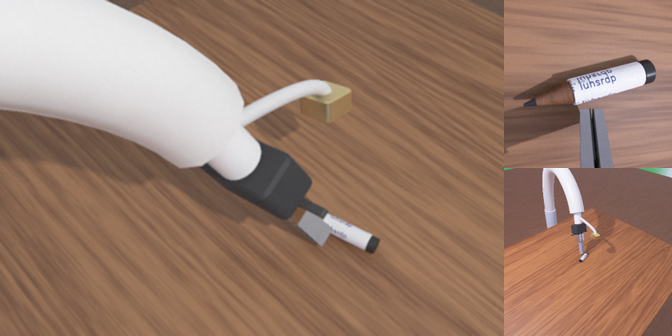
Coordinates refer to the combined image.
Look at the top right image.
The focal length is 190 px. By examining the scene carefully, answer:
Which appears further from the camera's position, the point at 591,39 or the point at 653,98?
the point at 653,98

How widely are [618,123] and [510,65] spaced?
0.312 feet

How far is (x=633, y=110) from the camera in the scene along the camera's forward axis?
16.3 centimetres

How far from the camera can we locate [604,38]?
143mm

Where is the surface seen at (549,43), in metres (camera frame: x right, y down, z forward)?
(-0.027, -0.028, 0.130)

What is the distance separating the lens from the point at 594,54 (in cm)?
14.3

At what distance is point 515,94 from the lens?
0.420 ft

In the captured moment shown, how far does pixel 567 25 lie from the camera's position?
0.133m

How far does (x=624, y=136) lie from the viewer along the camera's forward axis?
0.537ft

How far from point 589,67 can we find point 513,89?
0.057 metres

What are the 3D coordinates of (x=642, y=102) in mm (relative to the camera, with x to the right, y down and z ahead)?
(46, 16, 164)

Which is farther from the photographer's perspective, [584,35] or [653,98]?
[653,98]

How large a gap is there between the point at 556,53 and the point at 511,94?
4.1 cm

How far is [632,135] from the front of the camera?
166 millimetres

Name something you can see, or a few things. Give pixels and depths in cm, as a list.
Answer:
- marker (598,84): 12.8 cm

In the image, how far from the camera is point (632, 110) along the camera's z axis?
0.532 ft
